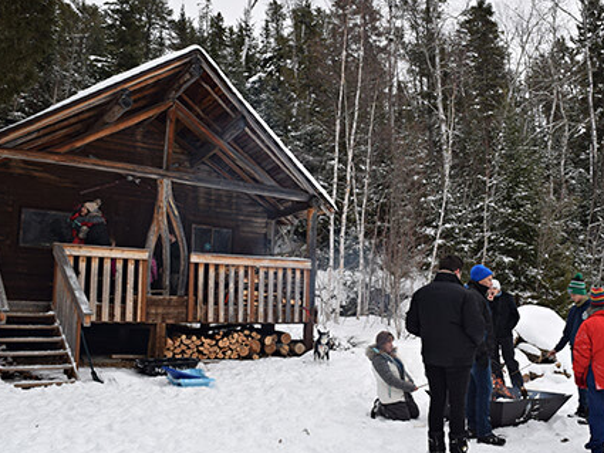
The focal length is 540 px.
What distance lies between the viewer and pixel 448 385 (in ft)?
15.2

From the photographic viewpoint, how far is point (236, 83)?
24098mm

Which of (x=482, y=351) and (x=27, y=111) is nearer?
(x=482, y=351)

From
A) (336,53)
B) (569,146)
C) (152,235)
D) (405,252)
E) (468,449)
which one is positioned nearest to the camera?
(468,449)

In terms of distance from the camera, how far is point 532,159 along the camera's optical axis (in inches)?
764

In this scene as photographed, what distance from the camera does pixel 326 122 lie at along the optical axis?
23.3m

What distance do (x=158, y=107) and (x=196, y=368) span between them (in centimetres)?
513

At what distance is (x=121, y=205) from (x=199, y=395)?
6031mm

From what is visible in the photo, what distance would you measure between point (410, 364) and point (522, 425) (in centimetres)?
393

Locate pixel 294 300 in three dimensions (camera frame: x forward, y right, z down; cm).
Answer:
(1107, -14, 151)

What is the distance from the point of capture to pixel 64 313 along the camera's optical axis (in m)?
8.50

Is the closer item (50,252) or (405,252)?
(50,252)

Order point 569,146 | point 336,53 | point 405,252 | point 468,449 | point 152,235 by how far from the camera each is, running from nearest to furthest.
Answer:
point 468,449
point 152,235
point 405,252
point 336,53
point 569,146

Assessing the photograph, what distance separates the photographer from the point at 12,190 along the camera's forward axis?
10827mm

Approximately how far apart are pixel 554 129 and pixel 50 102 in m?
24.1

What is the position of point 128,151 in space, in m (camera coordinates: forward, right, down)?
(11.98, -3.73, -1.63)

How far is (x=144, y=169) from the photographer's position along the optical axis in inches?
395

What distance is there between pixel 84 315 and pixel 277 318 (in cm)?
419

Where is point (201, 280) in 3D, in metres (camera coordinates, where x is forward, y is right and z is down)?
(10.20, -1.86, 1.00)

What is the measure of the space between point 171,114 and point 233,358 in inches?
189

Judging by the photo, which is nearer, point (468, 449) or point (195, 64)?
point (468, 449)

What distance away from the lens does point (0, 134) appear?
345 inches

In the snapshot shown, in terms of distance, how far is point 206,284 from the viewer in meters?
11.5
